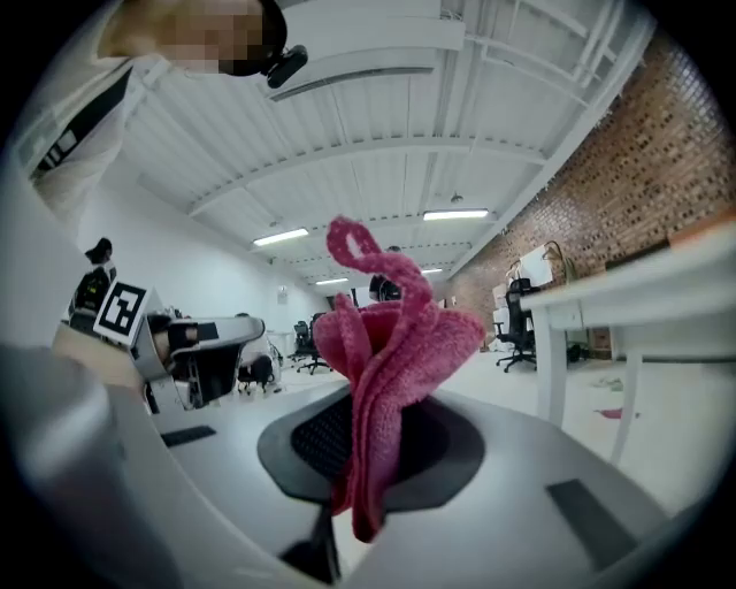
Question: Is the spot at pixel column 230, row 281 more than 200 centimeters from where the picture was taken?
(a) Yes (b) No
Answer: (a) Yes

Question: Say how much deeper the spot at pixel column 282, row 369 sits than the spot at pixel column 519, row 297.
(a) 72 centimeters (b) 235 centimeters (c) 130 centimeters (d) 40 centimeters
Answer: (c) 130 centimeters

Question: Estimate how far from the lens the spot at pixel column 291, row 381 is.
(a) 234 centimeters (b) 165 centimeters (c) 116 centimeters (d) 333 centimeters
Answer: (a) 234 centimeters

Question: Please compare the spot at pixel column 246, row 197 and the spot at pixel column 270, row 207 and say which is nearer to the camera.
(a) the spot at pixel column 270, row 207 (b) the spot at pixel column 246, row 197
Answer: (b) the spot at pixel column 246, row 197

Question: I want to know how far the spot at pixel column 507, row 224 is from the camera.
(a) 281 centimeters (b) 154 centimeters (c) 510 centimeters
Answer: (a) 281 centimeters

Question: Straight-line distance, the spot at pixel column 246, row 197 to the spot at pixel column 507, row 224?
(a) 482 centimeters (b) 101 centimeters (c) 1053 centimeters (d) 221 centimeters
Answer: (a) 482 centimeters

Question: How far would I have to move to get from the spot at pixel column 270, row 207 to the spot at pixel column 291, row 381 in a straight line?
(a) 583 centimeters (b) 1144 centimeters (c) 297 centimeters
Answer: (c) 297 centimeters

